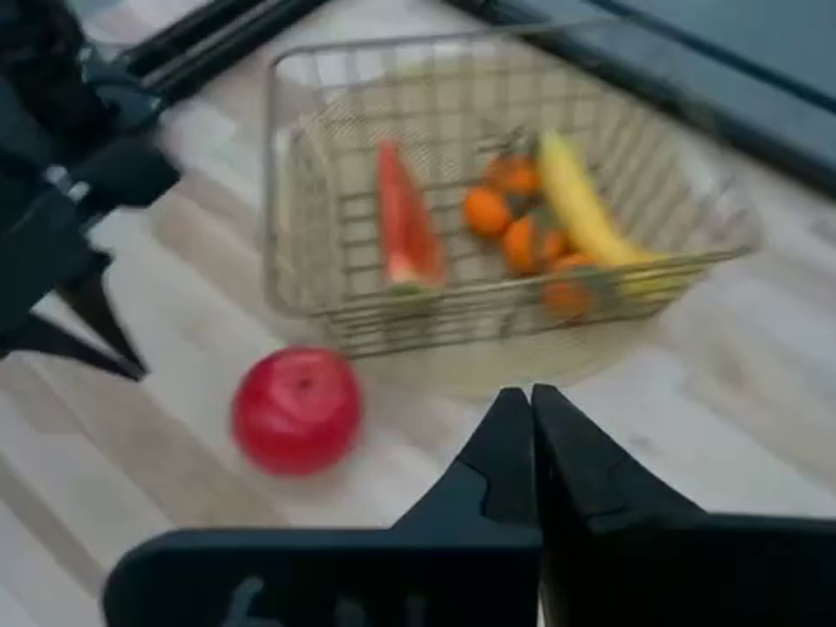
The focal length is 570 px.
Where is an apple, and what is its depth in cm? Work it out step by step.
Position in the image: (296, 406)
Endpoints: (232, 411), (361, 411)
Size in the image = 361 - 232 = 129 px
Real size ≈ 7.5 cm
Depth = focal length · real size / size in the image = 570 · 7.5 / 129 = 33.1 cm
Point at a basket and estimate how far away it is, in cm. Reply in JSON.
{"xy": [319, 208], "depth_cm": 48.0}
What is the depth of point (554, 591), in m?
0.077
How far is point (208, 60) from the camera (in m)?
0.548
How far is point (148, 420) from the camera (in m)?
0.385
